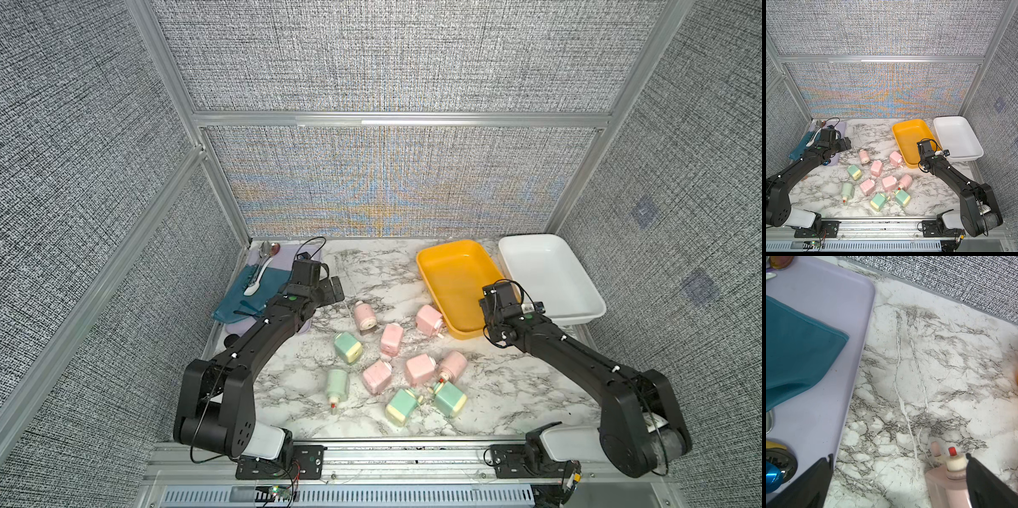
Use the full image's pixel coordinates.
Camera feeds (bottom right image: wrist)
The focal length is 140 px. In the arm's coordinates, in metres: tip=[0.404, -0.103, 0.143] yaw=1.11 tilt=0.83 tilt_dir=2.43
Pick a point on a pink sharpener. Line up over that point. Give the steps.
Pink sharpener: at (944, 482)
Going straight down, the gripper lands at: (872, 447)
Gap right in the picture ≈ 0.085 m
Gap up in the picture ≈ -0.036 m
Picture right, in the arm's axes = (cos(yaw), sin(yaw)) = (cos(1.11), sin(1.11)) = (0.445, 0.896)
Picture up, in the arm's axes = (-sin(yaw), cos(yaw)) = (-0.896, 0.445)
Move = gap right × picture right + gap up × picture up = 0.085 × (0.445, 0.896) + (-0.036) × (-0.896, 0.445) = (0.070, 0.060) m
Target = tip + move = (0.404, -0.103) + (0.070, 0.060) = (0.474, -0.043) m
Distance to move = √(0.070² + 0.060²) = 0.092 m
Lined up already (within 0.02 m)? 0.092 ≥ 0.02, so no
